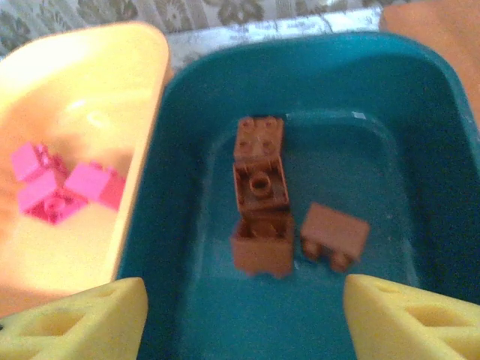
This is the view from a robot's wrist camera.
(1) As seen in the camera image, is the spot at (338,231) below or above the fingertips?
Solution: above
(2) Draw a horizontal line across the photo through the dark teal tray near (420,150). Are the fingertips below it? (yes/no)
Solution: yes
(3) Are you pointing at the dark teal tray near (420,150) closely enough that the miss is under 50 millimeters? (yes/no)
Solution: no
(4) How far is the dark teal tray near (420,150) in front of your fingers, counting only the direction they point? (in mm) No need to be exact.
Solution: 91 millimeters
